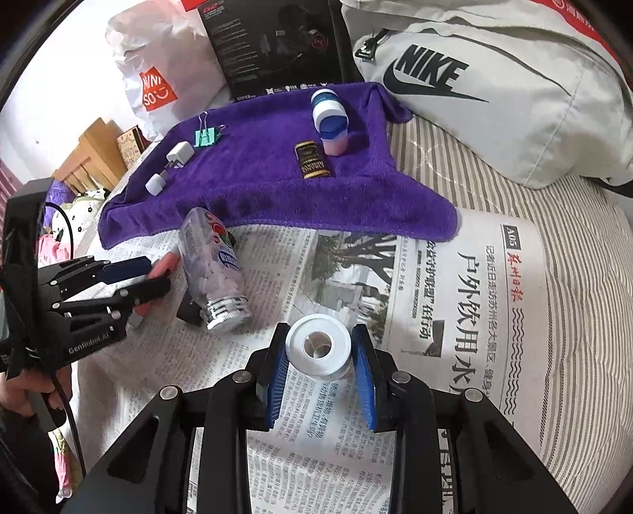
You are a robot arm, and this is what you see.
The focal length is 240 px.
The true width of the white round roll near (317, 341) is 1 in.
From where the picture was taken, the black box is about 11 in away.
